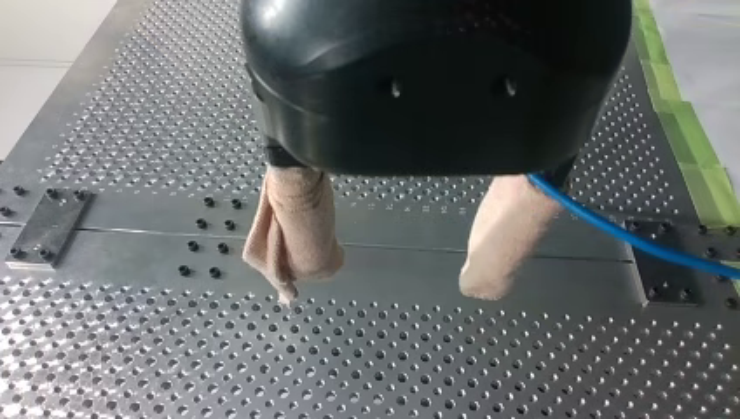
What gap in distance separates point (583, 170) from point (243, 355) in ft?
1.399

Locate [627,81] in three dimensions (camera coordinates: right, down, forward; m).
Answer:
(0.340, -0.196, 0.721)

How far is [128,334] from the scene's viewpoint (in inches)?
18.98

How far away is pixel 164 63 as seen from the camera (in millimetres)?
739

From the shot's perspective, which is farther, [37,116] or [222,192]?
[37,116]

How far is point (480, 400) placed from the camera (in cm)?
44.6

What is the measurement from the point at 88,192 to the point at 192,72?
0.235 m

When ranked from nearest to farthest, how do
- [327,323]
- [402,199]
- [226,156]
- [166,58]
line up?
1. [327,323]
2. [402,199]
3. [226,156]
4. [166,58]

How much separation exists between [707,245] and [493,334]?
25.6 cm

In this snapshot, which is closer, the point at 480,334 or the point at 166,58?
the point at 480,334

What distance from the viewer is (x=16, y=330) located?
0.483m

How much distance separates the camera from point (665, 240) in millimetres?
549

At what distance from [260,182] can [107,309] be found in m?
0.204

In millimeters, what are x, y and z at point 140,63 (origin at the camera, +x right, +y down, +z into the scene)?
(-326, -225, 738)

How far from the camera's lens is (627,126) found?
26.18 inches

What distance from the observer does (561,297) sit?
51.0 cm

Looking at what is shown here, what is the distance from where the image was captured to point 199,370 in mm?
461

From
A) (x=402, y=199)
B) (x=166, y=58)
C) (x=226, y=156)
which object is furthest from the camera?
(x=166, y=58)

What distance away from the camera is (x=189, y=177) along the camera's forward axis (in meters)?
0.606

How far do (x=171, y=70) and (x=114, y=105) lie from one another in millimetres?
94

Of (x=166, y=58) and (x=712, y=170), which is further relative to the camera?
(x=166, y=58)

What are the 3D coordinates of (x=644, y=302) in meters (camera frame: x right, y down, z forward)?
(0.255, 0.073, 0.505)

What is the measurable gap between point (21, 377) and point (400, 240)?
14.27 inches
